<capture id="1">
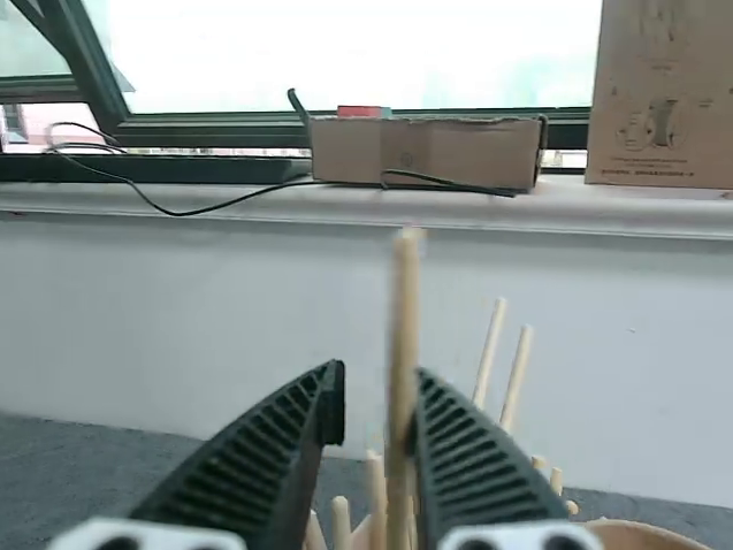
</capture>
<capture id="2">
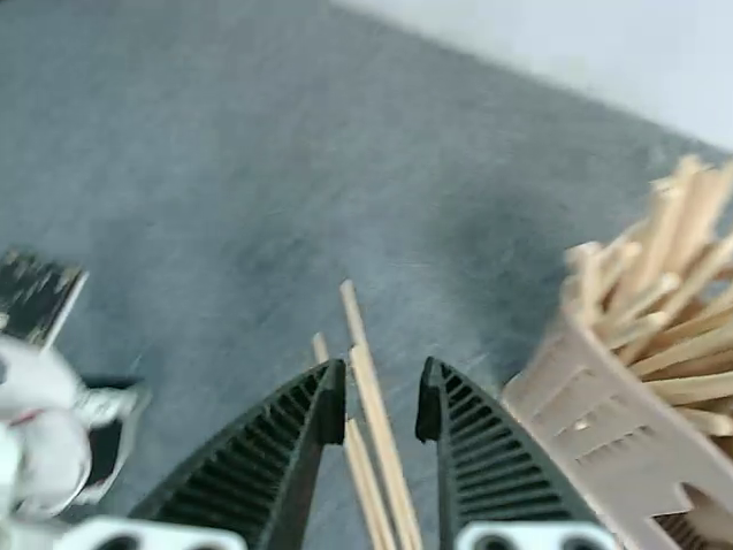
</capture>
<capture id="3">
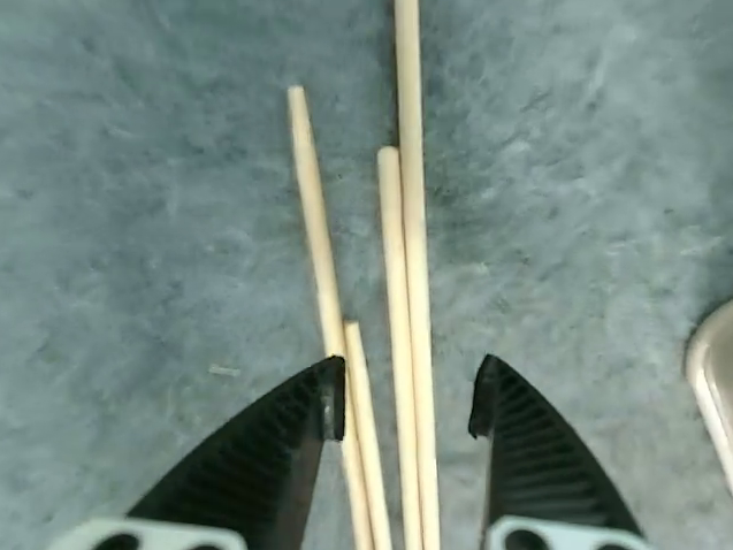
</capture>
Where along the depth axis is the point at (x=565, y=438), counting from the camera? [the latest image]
9.7 cm
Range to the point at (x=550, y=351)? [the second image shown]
24.1 cm
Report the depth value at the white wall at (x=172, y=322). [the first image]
53.8 cm
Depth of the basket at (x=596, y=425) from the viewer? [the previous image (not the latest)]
24.0 cm
